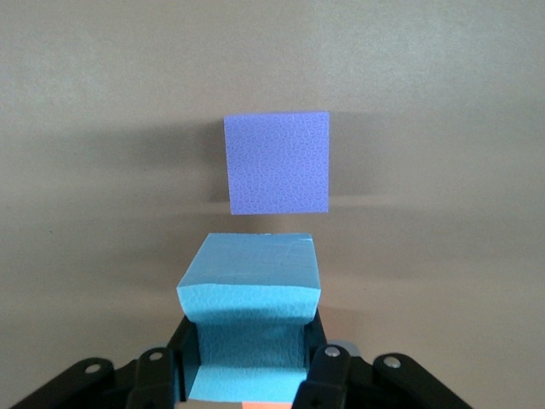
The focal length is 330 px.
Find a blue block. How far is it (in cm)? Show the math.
Position in the image: (249, 289)
Endpoints: (188, 317), (313, 317)
Size in pixels = 313 - 188 = 125 px
Real size ≈ 5.3 cm
Depth = focal length × real size / size in pixels = 330 × 5.3 / 125 = 14.0 cm
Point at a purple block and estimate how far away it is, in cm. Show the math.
Position in the image: (277, 151)
Endpoints: (227, 165), (328, 161)
Size in pixels = √((328 - 227)² + (165 - 161)²) = 101 px
Real size ≈ 5.7 cm
Depth = focal length × real size / size in pixels = 330 × 5.7 / 101 = 18.6 cm
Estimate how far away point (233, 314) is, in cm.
13.9
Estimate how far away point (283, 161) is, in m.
0.18
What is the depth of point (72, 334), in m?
0.30
